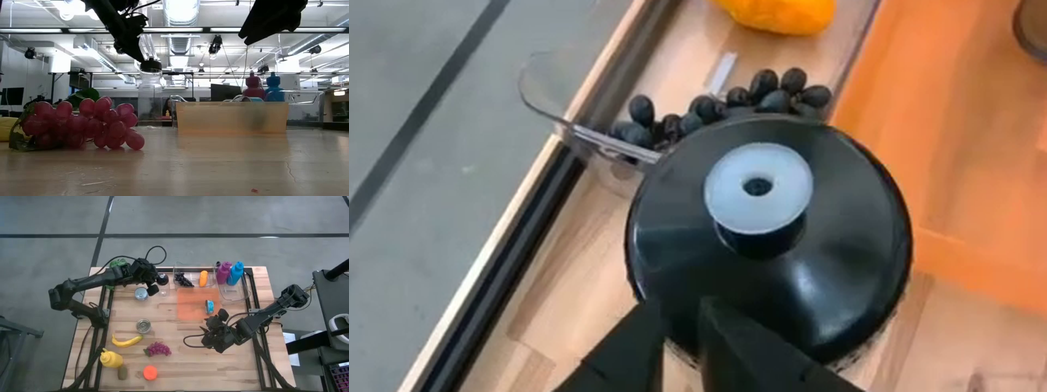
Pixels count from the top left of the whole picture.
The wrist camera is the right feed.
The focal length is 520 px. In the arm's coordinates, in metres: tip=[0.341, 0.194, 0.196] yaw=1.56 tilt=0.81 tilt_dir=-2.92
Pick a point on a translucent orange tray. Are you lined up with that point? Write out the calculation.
Translucent orange tray: at (1016, 207)
Spot straight below the gripper: (685, 316)
Gap right in the picture: about 0.169 m
Gap up in the picture: about 0.109 m
Picture right, in the arm's axes = (cos(yaw), sin(yaw)) = (cos(1.56), sin(1.56)) = (0.011, 1.000)
Picture up, in the arm's axes = (-sin(yaw), cos(yaw)) = (-1.000, 0.011)
Move = gap right * picture right + gap up * picture up = 0.169 * (0.011, 1.000) + 0.109 * (-1.000, 0.011) = (-0.107, 0.170) m
Target = tip + move = (0.341, 0.194) + (-0.107, 0.170) = (0.234, 0.364) m
Distance to move = sqrt((-0.107)^2 + 0.170^2) = 0.201 m
Lined up (within 0.02 m)? 0.201 >= 0.02, so no
